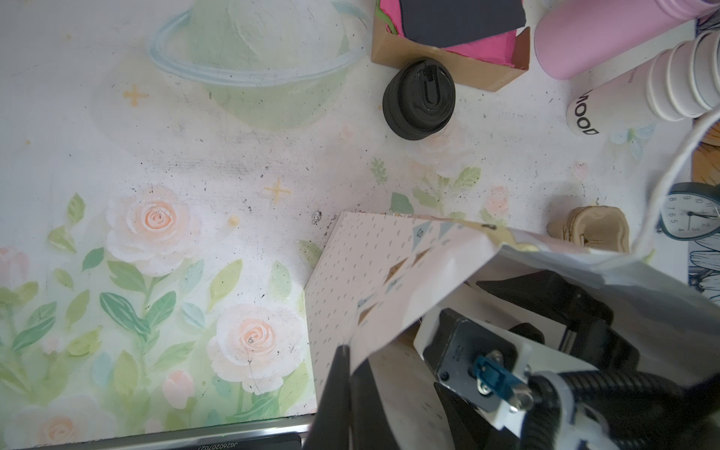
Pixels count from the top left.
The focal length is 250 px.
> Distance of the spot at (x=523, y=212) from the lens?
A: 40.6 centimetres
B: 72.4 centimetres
A
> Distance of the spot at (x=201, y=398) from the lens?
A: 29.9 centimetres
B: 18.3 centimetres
A
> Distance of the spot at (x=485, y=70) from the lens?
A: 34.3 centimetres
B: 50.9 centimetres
A
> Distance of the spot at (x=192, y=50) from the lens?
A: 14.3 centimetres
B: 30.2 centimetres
B
